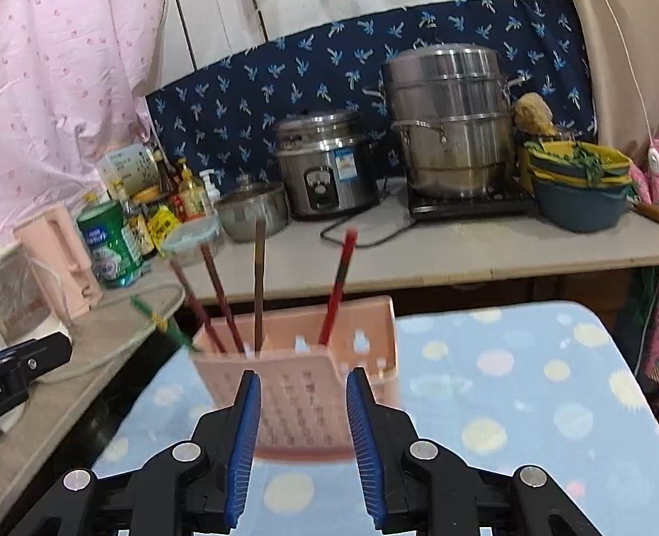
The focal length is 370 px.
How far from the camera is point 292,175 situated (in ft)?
2.905

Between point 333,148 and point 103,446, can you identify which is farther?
point 333,148

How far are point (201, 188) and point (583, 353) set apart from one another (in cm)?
104.5

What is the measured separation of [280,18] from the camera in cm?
102.2

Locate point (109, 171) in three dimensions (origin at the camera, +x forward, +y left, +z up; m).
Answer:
(0.992, 0.690, 0.319)

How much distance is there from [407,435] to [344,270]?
0.603 feet

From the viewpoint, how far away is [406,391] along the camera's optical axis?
410 millimetres

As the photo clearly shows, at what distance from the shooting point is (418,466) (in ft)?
0.232

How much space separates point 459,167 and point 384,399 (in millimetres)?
552

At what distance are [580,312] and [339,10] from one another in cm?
109.2

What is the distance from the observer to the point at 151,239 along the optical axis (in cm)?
98.7

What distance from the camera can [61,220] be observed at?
0.590 metres

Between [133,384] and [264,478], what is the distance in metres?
0.479

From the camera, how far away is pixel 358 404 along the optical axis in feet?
0.334

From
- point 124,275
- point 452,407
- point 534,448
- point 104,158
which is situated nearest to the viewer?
point 534,448

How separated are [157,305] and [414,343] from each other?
45.9cm

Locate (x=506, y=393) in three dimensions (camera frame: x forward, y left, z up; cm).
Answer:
(36.4, -20.3, -13.7)

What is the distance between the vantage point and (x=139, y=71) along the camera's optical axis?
1.016 m

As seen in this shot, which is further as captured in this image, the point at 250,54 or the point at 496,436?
the point at 250,54

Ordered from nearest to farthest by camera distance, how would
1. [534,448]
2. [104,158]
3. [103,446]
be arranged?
[534,448]
[103,446]
[104,158]

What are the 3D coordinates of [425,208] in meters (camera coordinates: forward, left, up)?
(0.754, -0.203, 0.127)

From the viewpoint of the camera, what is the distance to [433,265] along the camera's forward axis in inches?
23.91

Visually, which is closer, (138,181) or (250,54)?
(250,54)
